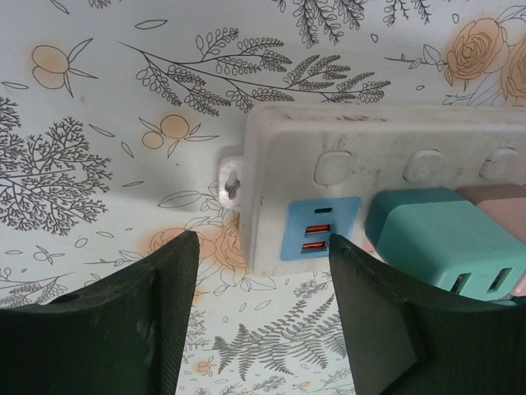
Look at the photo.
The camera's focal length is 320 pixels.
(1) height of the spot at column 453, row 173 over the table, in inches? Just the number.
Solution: 1.2
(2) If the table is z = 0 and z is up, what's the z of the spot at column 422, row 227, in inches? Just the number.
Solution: 2.3
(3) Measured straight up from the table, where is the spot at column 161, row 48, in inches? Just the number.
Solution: 0.0
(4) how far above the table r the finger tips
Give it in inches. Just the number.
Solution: 0.9
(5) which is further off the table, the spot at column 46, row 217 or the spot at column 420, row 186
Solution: spot at column 420, row 186
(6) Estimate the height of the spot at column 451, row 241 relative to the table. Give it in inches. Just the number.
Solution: 2.6
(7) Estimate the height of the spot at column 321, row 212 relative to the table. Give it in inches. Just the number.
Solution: 1.2
